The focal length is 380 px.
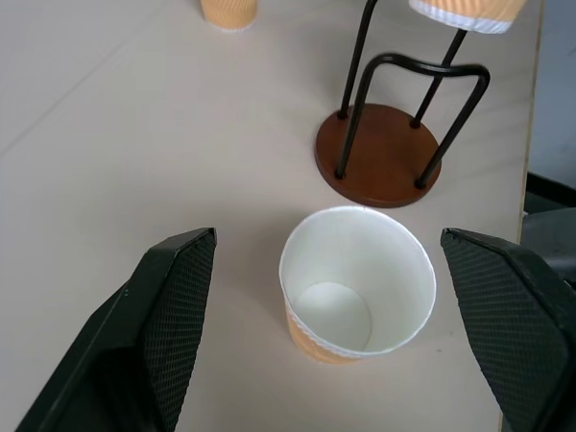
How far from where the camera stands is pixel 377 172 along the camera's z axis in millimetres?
302

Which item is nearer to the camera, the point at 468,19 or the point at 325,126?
the point at 468,19

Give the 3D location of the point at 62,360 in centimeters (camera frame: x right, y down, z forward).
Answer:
(-3.6, 2.3, 6.0)

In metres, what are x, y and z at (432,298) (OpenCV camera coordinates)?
(0.067, 0.038, 0.175)

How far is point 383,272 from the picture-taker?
21.9 cm

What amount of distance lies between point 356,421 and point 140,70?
34.2 cm

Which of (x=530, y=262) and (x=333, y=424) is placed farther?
(x=333, y=424)

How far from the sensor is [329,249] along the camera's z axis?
224 millimetres

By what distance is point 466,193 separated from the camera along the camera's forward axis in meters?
0.307

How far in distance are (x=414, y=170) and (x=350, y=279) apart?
0.374ft

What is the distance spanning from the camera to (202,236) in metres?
0.096

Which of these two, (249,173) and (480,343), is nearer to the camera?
(480,343)

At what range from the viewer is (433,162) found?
277 millimetres

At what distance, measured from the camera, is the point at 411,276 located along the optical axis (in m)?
0.196

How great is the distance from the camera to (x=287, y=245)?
0.182 meters

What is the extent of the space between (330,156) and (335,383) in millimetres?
168

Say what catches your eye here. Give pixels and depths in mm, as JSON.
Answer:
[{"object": "cup", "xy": [356, 298], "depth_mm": 253}]

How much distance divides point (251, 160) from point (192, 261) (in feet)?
0.761
